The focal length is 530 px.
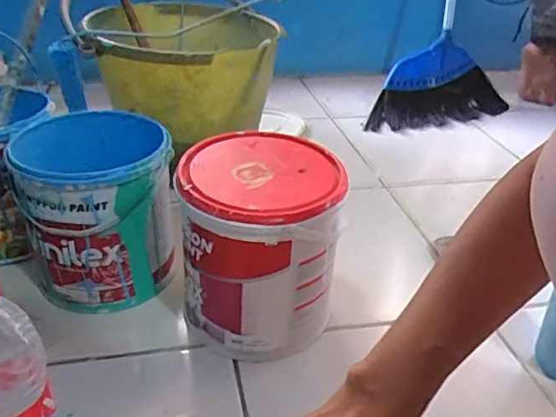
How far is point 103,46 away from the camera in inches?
29.45

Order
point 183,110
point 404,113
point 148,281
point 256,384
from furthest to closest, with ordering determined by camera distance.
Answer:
point 404,113 > point 183,110 > point 148,281 > point 256,384

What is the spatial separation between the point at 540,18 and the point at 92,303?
1.07 meters

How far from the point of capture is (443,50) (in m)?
1.26

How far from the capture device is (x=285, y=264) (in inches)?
20.53

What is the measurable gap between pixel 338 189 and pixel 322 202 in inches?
1.11

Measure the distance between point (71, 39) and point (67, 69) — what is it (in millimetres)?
43

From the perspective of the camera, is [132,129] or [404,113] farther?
[404,113]

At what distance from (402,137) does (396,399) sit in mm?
904

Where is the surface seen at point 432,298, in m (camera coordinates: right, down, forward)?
(0.104, 0.061, 0.356)

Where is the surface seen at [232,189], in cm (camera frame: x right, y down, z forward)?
(-4.5, -1.9, 52.0)

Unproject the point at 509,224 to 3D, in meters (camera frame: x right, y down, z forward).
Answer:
(0.162, 0.011, 0.373)

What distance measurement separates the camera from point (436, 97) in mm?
1290

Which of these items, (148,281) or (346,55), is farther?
(346,55)

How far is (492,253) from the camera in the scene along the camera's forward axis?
36.5cm

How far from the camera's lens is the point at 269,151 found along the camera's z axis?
1.940 ft

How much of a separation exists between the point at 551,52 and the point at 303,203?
1.05m

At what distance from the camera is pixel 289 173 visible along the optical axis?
0.56 metres

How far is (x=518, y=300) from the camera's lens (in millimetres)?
364

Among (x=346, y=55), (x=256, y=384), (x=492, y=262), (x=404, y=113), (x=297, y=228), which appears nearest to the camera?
(x=492, y=262)

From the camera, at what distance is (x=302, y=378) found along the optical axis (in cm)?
58.8

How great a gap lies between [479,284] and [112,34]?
646mm

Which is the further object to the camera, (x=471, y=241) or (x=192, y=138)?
(x=192, y=138)
